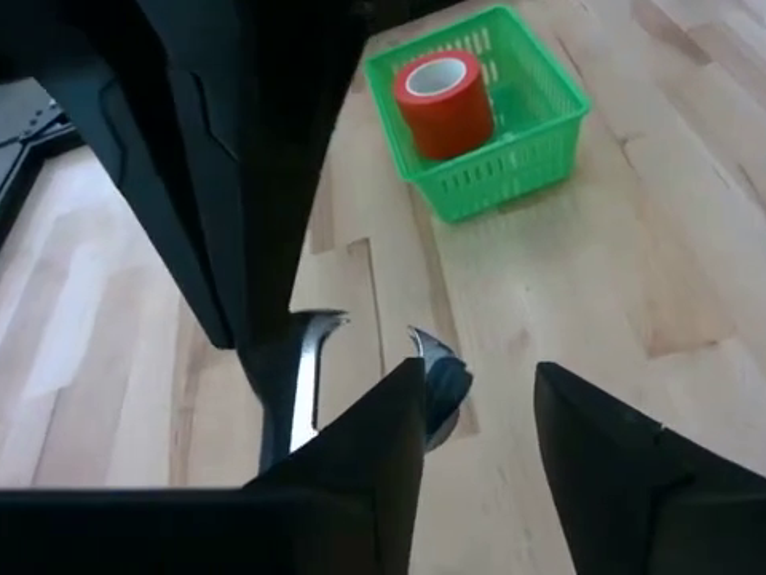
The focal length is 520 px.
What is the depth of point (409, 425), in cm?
8.2
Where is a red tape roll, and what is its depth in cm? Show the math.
Pixel: (441, 98)
Endpoints: (404, 117), (486, 90)
Size in the image = √((486 - 404)² + (117 - 90)²) = 86 px
Real size ≈ 6.2 cm
Depth = focal length × real size / size in the image = 520 × 6.2 / 86 = 37.5 cm
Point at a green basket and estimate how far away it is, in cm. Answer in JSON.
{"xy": [522, 58], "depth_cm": 38.5}
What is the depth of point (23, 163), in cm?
57.5
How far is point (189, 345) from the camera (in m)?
0.389
